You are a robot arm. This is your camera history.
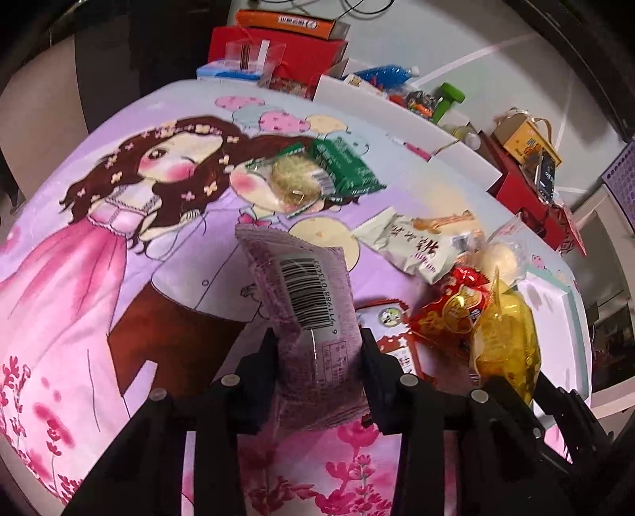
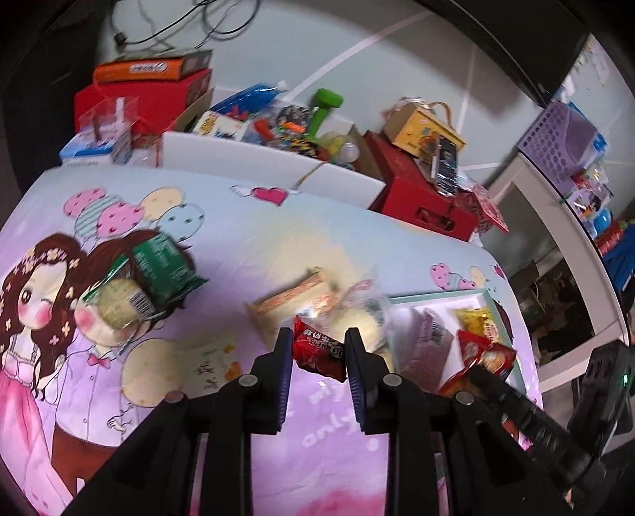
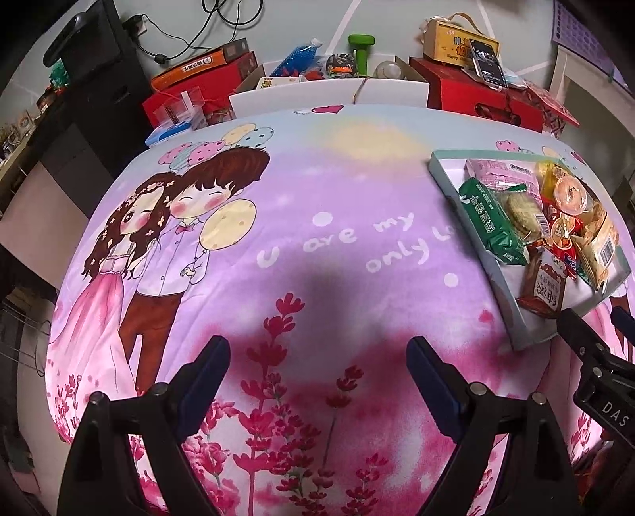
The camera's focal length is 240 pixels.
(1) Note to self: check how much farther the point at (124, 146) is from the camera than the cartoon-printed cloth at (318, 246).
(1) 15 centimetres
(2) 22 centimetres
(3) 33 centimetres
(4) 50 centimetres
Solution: (2)
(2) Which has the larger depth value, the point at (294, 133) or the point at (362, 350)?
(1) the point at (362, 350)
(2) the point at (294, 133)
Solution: (2)
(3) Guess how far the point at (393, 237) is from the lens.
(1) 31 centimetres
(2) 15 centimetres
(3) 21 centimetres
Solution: (3)
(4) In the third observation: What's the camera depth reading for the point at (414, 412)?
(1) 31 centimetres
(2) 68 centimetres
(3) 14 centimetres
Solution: (3)
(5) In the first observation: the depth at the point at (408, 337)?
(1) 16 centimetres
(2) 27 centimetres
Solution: (1)
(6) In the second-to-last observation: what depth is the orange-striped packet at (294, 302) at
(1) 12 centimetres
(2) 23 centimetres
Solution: (2)
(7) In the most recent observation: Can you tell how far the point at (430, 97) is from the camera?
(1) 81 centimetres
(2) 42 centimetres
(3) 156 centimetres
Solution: (2)
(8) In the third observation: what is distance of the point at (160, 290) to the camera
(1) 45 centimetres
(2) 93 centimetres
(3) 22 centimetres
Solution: (3)
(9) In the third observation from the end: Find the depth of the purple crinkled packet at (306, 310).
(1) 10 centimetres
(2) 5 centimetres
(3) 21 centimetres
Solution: (1)
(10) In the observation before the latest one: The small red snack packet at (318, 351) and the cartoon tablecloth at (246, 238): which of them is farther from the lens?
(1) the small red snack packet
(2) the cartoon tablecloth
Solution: (2)
